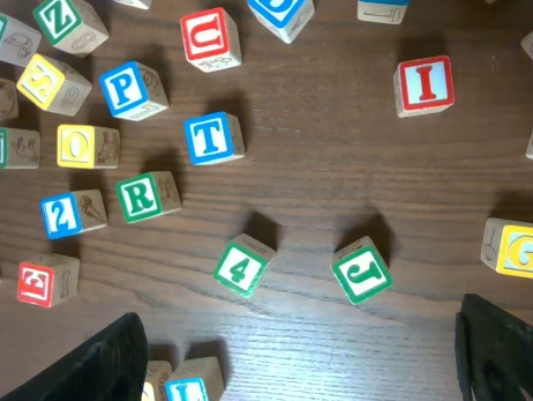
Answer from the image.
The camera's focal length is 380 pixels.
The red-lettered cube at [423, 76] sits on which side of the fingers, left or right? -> Right.
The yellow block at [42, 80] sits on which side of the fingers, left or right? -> Left.
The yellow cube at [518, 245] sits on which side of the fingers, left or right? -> Right.
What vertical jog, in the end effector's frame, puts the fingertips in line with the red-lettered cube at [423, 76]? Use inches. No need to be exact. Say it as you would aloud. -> Up two inches.
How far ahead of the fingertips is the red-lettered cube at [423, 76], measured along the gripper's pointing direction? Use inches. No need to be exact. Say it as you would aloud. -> Six inches.
